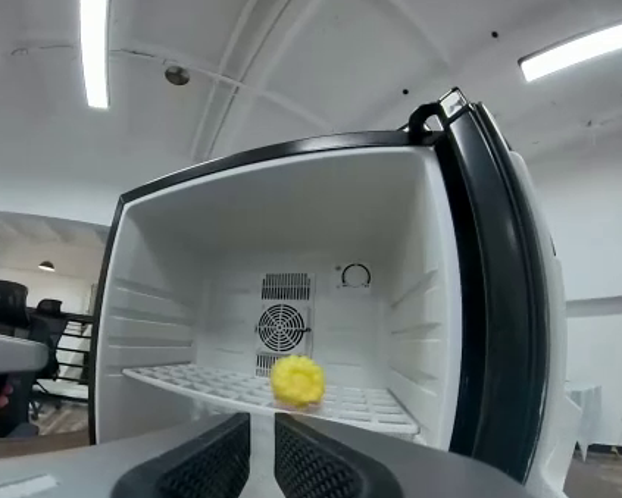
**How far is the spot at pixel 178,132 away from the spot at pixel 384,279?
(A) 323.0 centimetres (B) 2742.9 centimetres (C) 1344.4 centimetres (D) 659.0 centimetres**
(A) 323.0 centimetres

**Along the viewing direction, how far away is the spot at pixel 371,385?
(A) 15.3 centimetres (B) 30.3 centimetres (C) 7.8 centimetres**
(B) 30.3 centimetres

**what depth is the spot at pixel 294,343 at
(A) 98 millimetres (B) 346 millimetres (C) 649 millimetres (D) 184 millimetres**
(B) 346 millimetres

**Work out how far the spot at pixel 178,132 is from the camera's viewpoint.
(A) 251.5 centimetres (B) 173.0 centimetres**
(A) 251.5 centimetres

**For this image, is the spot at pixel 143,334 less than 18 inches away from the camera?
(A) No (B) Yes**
(B) Yes

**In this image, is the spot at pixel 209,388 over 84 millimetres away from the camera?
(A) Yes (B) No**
(A) Yes

